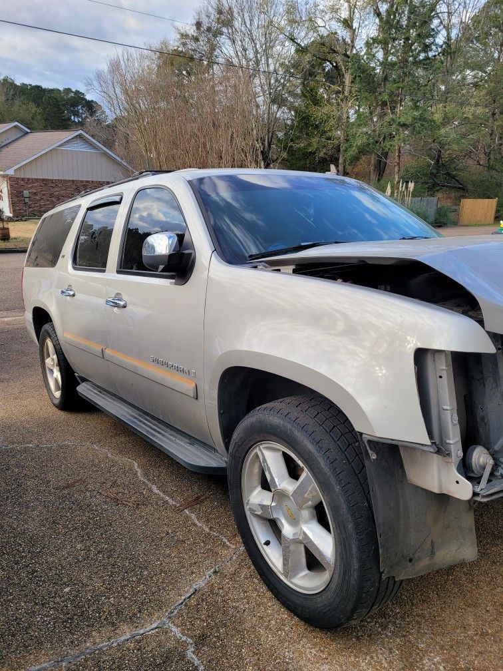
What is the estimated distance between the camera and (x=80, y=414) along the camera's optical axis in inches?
191

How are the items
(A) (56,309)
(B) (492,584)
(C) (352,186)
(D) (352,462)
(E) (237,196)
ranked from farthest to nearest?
1. (A) (56,309)
2. (C) (352,186)
3. (E) (237,196)
4. (B) (492,584)
5. (D) (352,462)

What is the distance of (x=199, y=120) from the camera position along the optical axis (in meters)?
19.7

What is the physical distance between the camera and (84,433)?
4.39 meters

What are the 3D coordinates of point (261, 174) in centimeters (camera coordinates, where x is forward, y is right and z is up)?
(346, 6, 100)

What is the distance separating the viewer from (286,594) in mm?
2230

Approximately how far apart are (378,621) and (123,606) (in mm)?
1067

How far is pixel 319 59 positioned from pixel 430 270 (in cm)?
3200

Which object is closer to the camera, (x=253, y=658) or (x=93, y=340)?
(x=253, y=658)

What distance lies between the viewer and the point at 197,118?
19922mm

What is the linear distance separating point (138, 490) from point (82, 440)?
40.4 inches

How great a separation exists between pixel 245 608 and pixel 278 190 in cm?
224

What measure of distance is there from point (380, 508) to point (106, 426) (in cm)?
314

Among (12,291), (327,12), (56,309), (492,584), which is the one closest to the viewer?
(492,584)

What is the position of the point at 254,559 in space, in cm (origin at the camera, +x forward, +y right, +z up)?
(242, 1, -97)

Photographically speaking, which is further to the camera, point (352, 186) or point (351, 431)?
point (352, 186)

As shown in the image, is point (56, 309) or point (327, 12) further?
point (327, 12)

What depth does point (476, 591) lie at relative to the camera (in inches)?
94.6

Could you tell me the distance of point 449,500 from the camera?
197 cm

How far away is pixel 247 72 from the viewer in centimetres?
2269

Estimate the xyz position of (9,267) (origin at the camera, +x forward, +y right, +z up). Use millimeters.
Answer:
(16016, -6934, 1936)

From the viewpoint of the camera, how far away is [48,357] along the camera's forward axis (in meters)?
5.01

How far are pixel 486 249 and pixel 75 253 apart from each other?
3.13 meters
